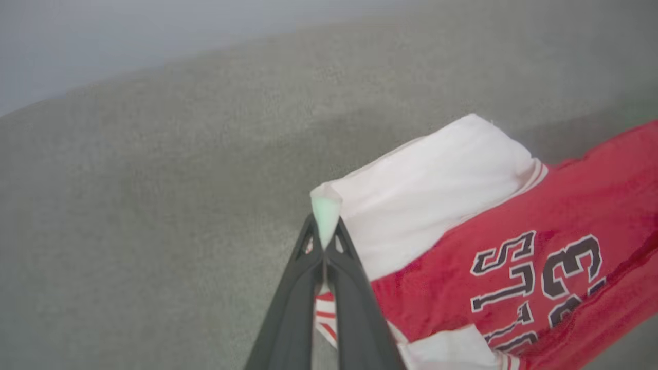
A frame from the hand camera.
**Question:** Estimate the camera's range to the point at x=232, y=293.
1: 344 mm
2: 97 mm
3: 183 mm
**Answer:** 3

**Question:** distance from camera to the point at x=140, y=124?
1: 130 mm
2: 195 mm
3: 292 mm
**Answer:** 2

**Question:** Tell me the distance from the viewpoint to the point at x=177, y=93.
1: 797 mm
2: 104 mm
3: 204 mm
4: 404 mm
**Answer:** 3

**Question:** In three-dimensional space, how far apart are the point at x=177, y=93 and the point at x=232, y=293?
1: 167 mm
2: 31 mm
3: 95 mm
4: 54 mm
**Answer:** 1

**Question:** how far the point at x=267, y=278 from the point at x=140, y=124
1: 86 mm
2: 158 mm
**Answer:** 2

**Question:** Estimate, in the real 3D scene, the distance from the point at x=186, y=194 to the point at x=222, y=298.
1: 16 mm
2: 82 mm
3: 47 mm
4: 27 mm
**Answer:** 2

